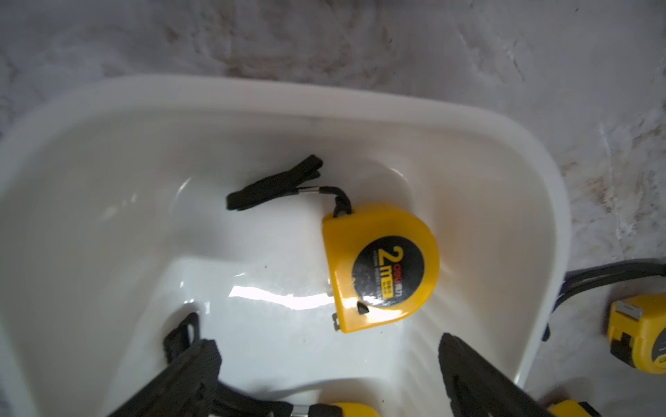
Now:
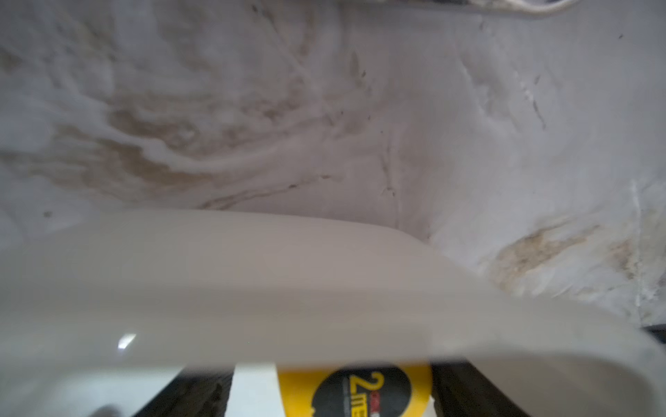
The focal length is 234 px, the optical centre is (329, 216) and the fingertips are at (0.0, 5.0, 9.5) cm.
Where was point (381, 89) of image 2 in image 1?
[403, 51]
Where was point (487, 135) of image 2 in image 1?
[479, 84]
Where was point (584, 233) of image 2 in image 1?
[564, 168]
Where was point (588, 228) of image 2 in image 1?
[566, 164]
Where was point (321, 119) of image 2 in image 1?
[361, 73]
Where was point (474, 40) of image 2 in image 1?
[467, 15]
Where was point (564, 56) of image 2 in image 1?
[535, 26]
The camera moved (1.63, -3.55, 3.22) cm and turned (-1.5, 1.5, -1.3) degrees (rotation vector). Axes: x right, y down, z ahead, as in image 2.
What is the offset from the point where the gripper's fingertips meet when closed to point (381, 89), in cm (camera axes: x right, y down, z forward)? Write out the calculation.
Same point in image 1: (403, 51)
Lens distortion: small, but non-square pixels can throw off triangulation
Depth by eye ≈ 7.7 cm
Right of the camera ≈ 1.7 cm
Down from the camera ≈ -3.9 cm
Offset = (right, down, depth) - fingertips = (1.7, -3.9, 7.7) - (0.0, 5.0, 9.5) = (1.7, -8.9, -1.8) cm
Between the fingers? no
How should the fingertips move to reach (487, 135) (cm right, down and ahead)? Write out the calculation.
Same point in image 1: (479, 84)
Lens distortion: small, but non-square pixels can throw off triangulation
Depth by eye ≈ 8.8 cm
Right of the camera ≈ 6.0 cm
Down from the camera ≈ -2.9 cm
Offset = (right, down, depth) - fingertips = (6.0, -2.9, 8.8) - (0.0, 5.0, 9.5) = (6.0, -7.9, -0.7) cm
Between the fingers? no
